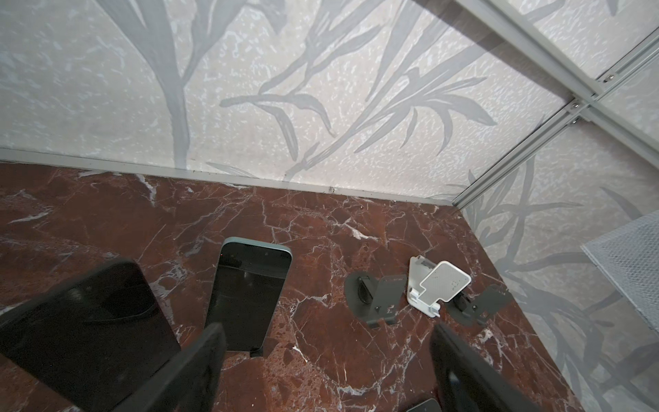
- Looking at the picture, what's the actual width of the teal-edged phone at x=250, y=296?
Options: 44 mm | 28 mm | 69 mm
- 69 mm
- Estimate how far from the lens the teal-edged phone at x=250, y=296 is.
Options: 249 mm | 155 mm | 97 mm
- 249 mm
